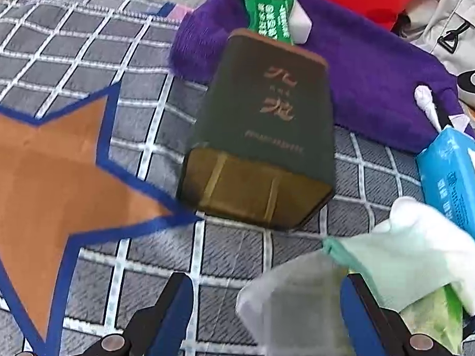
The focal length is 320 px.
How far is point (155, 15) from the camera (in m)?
0.28
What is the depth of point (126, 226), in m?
0.17
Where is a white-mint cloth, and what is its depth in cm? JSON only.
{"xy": [424, 254], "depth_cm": 17.6}
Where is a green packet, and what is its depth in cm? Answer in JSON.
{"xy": [269, 13], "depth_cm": 28.2}
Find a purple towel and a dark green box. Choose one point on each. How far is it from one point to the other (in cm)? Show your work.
Purple towel: at (356, 60), depth ≈ 36.5 cm
Dark green box: at (262, 133), depth ≈ 16.1 cm
Gap in the image plane ≈ 18.0 cm
Depth gap = 36.5 − 16.1 = 20.4 cm
Total distance = √(gap in the image plane² + depth gap²) = √(18.0² + 20.4²) = 27.2 cm
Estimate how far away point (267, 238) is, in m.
0.20
